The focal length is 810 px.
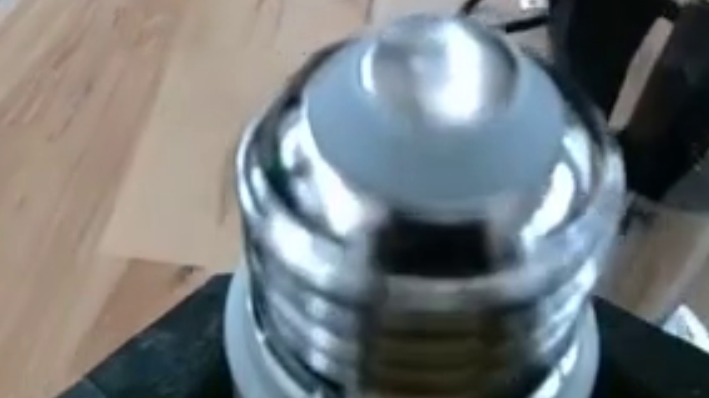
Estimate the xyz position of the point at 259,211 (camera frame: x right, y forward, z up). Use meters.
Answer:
(-0.008, 0.068, -0.001)

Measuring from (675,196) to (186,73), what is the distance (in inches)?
8.96

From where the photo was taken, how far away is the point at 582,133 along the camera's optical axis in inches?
2.72

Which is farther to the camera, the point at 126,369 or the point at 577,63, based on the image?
the point at 577,63

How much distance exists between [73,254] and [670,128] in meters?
0.206

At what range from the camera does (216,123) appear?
344mm

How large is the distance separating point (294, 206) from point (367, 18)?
34.3cm

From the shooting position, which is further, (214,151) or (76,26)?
(76,26)

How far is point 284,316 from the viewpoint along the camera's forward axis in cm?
7.1

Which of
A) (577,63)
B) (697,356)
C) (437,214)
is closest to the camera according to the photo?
(437,214)

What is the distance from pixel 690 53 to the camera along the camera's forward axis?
0.647 ft

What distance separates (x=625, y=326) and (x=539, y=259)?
0.031 metres

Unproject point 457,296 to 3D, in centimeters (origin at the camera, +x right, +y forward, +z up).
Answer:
(0.8, 6.2, -0.7)

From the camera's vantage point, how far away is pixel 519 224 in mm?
63

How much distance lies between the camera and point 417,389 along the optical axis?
0.069m

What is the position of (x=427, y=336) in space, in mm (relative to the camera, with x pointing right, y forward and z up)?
(6, 65, -11)

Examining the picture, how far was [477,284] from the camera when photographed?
0.204 feet

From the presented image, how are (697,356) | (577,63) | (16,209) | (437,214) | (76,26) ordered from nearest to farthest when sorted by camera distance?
(437,214), (697,356), (577,63), (16,209), (76,26)

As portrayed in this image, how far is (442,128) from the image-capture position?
6.4 cm

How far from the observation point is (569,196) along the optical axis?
0.216ft

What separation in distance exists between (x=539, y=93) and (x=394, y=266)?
0.019m

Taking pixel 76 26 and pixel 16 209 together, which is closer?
pixel 16 209

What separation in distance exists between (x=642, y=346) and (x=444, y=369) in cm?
2.7
